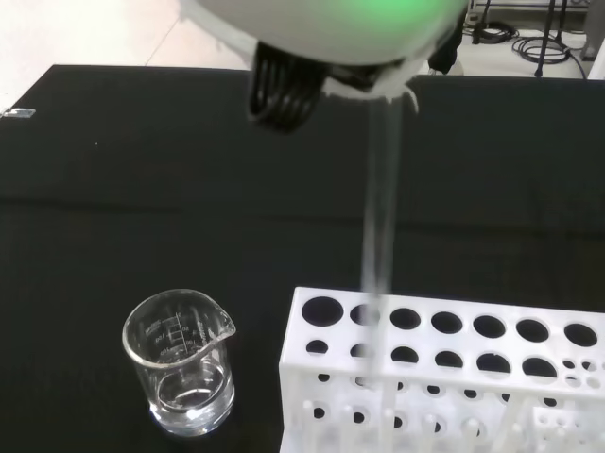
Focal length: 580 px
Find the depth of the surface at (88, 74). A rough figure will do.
around 894 millimetres
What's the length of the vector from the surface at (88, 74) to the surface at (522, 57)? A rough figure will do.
around 2032 millimetres
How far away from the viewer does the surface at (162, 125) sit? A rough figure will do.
around 777 millimetres
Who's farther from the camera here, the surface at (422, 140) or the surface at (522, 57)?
the surface at (522, 57)
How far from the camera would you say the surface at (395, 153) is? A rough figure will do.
around 701 millimetres
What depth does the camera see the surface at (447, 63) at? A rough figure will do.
around 2120 millimetres
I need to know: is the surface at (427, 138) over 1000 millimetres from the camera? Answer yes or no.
no
